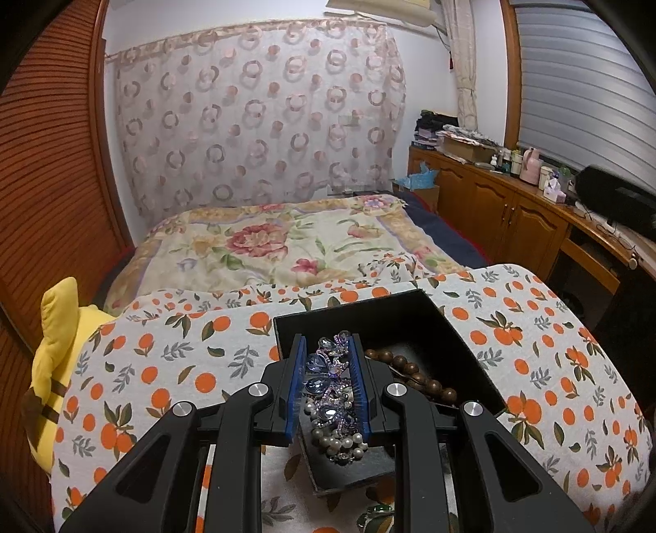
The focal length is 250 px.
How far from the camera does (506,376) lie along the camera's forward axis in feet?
0.63

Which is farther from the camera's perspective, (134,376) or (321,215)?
(321,215)

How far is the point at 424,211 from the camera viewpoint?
3.911 feet

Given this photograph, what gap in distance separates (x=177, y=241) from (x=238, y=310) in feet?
2.85

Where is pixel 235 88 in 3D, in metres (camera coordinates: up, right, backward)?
(1.378, -0.666, -1.342)

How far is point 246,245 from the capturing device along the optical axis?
0.96 meters

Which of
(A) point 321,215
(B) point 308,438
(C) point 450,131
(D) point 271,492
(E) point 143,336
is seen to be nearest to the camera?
(D) point 271,492

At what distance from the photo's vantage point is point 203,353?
22.0 centimetres

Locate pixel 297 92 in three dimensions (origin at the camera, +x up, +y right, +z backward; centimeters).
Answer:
(138.4, -22.8, -148.4)

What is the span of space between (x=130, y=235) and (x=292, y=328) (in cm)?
225.3

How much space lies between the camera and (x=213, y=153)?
5.184ft

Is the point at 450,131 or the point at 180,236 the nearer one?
the point at 180,236

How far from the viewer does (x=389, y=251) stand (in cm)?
90.7

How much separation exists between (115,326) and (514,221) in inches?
64.83

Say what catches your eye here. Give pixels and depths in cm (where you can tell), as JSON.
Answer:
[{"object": "brown wooden bead bracelet", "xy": [414, 375]}, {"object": "yellow plush toy", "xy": [58, 353]}, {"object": "black open jewelry box", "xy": [410, 312], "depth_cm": 21.3}, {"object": "floral bed", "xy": [287, 246], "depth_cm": 94.9}]

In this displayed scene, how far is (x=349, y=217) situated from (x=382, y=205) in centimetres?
25.2

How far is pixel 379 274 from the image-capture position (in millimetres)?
696

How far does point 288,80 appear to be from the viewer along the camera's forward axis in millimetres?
1414
